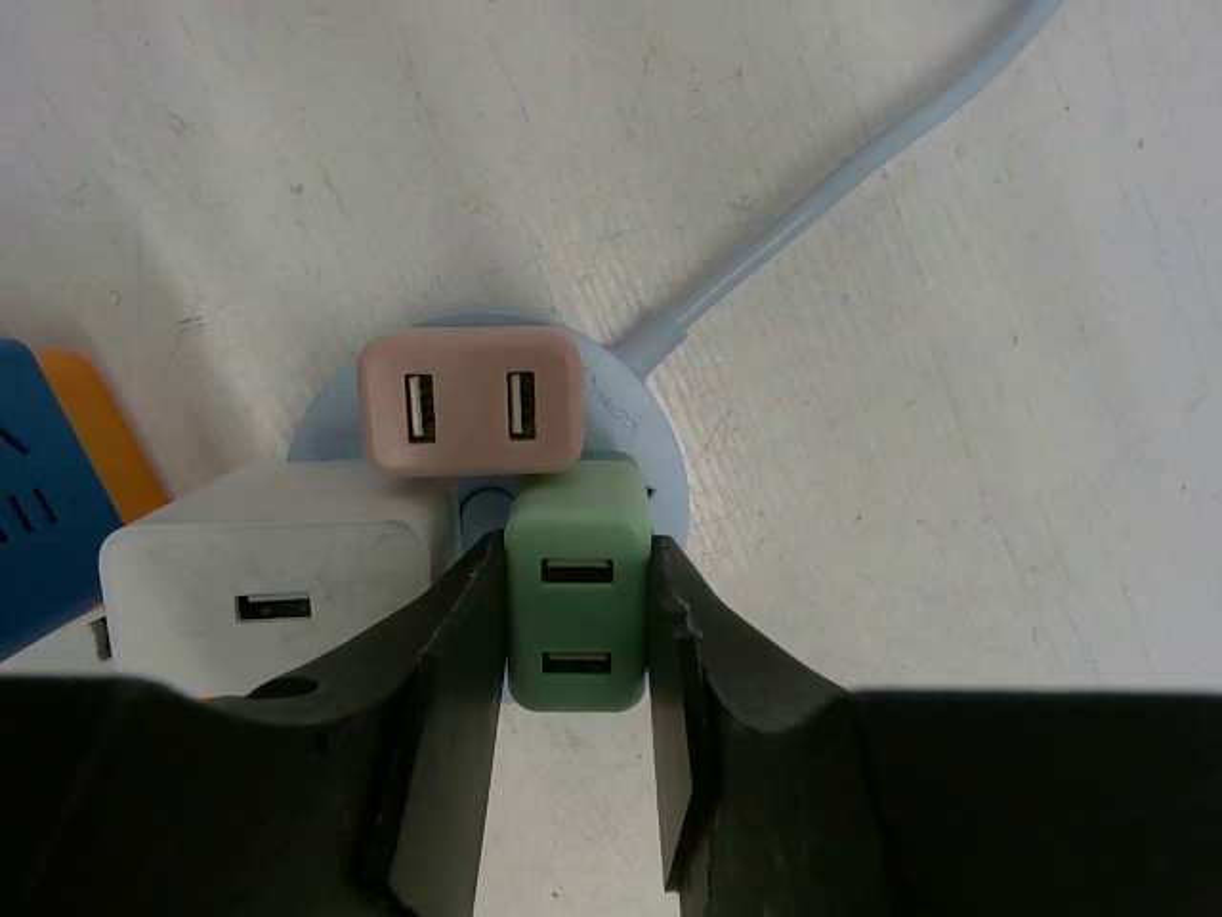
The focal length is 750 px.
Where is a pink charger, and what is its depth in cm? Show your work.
Position in the image: (461, 402)
Edge pixels: (360, 404), (584, 396)
Apparent size = √((584 − 360)² + (404 − 396)²) = 224 px
True size ≈ 4.0 cm
Depth = focal length × true size / apparent size = 750 × 4.0 / 224 = 13.4 cm
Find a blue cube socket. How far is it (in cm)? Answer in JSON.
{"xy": [58, 511], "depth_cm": 15.0}
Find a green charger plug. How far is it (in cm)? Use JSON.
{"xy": [579, 533], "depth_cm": 13.0}
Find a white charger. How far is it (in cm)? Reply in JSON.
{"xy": [260, 572], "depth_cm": 12.6}
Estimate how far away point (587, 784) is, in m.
0.233
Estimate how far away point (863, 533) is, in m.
0.228
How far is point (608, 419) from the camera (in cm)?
18.3
